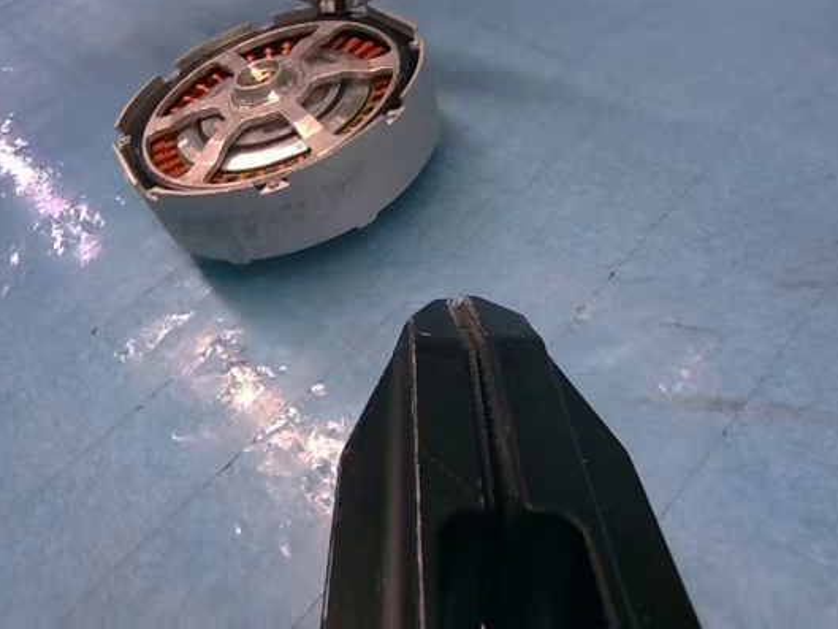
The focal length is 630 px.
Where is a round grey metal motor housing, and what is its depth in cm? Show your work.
Pixel: (289, 129)
Edges: (138, 190), (429, 77)
Apparent size = √((429 - 138)² + (190 - 77)²) = 312 px
Actual size ≈ 8.8 cm
Distance = focal length × actual size / apparent size = 630 × 8.8 / 312 = 17.8 cm
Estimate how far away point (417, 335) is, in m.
0.080
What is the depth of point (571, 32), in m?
0.221
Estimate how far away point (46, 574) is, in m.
0.134
